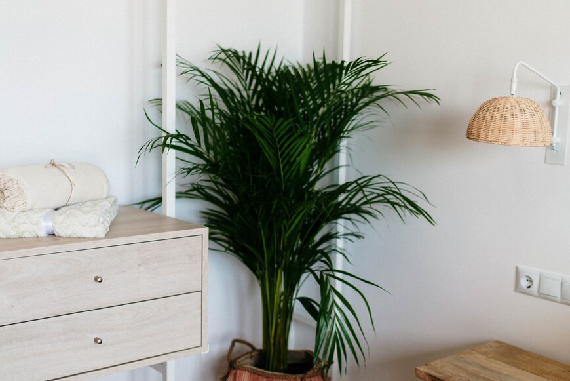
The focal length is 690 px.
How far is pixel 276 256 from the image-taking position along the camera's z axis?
7.60ft

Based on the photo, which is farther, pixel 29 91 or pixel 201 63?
pixel 201 63

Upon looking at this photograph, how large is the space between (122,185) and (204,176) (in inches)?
13.3

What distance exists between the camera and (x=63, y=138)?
2.20 m

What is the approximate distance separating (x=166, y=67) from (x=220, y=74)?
0.44 m

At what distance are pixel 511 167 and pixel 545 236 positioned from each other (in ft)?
0.75

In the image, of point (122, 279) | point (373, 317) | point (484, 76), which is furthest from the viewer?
point (373, 317)

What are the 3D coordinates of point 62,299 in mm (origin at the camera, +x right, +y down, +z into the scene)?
(-558, 273, 1704)

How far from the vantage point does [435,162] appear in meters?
2.34

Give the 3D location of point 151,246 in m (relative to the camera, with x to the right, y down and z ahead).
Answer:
(-0.36, 0.15, 1.86)

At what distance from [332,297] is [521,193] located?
656 millimetres

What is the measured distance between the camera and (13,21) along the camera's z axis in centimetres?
206

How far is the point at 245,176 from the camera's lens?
228 cm

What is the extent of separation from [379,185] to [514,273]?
593 millimetres

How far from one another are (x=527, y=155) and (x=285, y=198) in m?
0.74

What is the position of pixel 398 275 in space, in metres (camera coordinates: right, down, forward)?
(0.41, 0.31, 2.49)

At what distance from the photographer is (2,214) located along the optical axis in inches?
68.6

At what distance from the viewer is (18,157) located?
6.91 ft

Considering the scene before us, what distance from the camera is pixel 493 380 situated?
6.06 ft

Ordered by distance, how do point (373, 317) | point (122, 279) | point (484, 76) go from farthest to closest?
1. point (373, 317)
2. point (484, 76)
3. point (122, 279)

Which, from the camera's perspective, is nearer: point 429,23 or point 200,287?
point 200,287

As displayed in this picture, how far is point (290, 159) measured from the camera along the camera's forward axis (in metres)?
2.11

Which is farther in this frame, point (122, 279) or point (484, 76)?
point (484, 76)
